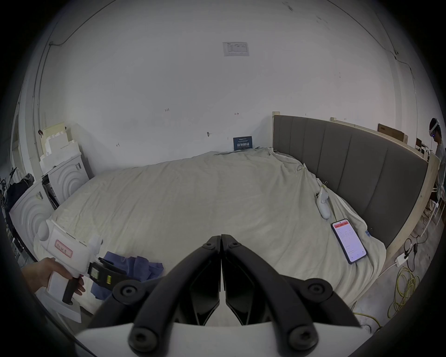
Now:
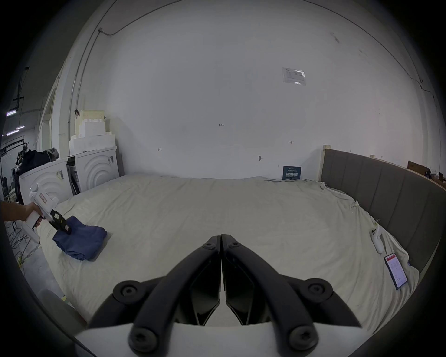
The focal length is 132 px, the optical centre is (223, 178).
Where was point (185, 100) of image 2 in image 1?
[132, 94]
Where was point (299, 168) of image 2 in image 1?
[249, 137]
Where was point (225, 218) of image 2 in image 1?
[166, 196]
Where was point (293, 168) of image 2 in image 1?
[243, 138]
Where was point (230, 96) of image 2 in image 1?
[172, 80]
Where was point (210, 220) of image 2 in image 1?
[154, 200]
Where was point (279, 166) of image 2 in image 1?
[229, 139]
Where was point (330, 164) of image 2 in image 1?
[278, 129]
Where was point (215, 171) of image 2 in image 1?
[169, 154]
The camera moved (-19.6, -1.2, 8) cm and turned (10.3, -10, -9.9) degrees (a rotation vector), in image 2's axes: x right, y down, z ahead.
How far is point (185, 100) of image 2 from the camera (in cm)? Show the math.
Match in image 1: (132, 94)
Lens distortion: too large to triangulate
Depth ≈ 105.6 cm
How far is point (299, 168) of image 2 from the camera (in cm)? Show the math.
Match in image 1: (249, 137)
Lens distortion: too large to triangulate
Depth ≈ 108.2 cm
